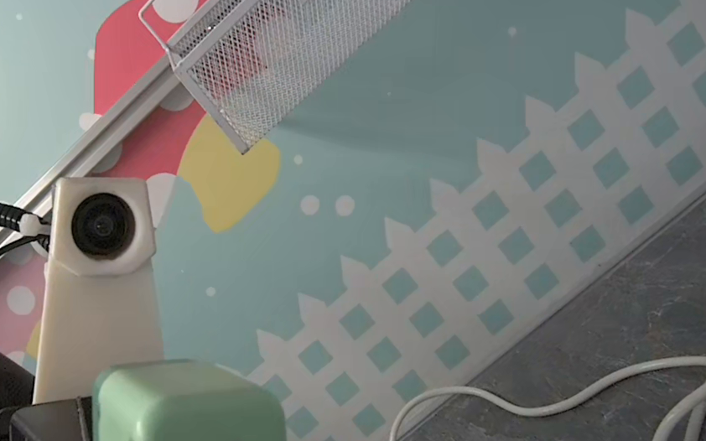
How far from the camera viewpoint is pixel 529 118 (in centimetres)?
65.7

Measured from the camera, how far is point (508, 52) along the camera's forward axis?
2.088 ft

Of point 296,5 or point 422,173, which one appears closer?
point 296,5

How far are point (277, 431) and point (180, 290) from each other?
53.5cm

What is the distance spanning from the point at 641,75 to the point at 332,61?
0.380 m

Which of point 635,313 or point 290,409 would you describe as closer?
point 635,313

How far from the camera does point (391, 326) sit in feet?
2.185

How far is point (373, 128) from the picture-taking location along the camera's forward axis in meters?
0.616

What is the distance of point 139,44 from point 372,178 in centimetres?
27.6

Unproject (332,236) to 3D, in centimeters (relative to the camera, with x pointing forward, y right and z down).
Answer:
(62.8, -2.9, 1.7)

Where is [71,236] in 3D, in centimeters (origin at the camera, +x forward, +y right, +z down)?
(17.1, -9.4, 0.5)

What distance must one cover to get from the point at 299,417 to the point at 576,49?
1.536 feet

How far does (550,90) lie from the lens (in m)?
0.656

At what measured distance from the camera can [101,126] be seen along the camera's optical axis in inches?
20.30

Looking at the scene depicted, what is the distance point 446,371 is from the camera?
694 millimetres

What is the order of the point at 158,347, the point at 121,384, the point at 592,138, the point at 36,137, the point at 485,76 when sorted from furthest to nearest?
the point at 592,138 > the point at 485,76 > the point at 36,137 > the point at 158,347 > the point at 121,384

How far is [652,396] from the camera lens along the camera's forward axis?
0.486 metres

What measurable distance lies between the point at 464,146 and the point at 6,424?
0.553 m

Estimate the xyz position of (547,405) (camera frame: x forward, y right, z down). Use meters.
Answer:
(0.533, 0.154, 0.147)

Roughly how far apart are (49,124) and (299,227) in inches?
11.22

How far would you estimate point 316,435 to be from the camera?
67.0 cm

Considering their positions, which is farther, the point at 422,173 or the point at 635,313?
the point at 422,173

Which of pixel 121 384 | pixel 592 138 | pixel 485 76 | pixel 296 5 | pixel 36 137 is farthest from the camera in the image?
pixel 592 138
